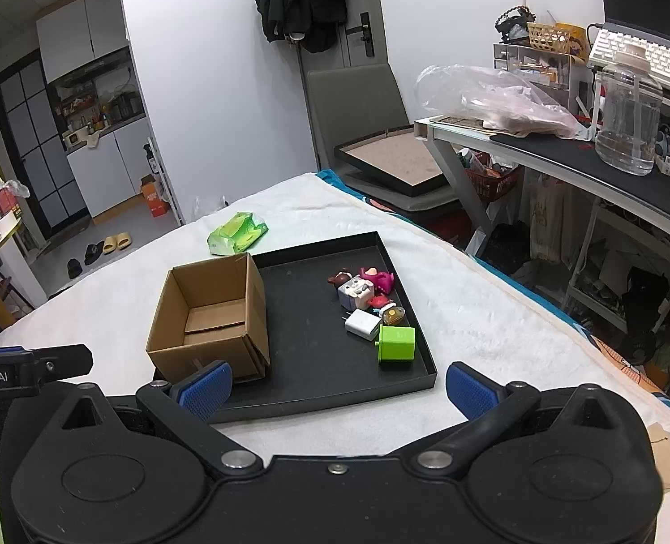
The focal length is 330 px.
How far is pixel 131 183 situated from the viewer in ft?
8.035

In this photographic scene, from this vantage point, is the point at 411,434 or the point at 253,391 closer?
the point at 411,434

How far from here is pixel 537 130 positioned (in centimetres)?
48.9

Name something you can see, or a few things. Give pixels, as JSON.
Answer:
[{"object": "tray", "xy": [328, 390]}]

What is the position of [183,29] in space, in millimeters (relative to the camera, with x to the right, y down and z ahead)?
(-776, -1250, 1240)

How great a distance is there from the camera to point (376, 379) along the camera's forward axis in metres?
0.437

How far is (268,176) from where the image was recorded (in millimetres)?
1945

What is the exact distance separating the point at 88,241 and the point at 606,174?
301.4 cm

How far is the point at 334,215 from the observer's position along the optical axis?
81.8 centimetres

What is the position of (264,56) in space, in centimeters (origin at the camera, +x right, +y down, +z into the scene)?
(-39.7, -120.9, 155.0)

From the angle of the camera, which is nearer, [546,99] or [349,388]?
[349,388]

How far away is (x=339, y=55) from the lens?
1.371 meters

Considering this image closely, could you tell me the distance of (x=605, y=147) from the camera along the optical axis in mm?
381

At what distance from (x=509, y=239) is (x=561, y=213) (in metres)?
0.238

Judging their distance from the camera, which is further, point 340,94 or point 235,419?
point 340,94

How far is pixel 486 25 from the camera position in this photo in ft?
2.350

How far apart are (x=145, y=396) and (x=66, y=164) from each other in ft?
11.595

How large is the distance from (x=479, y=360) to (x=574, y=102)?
0.643 metres
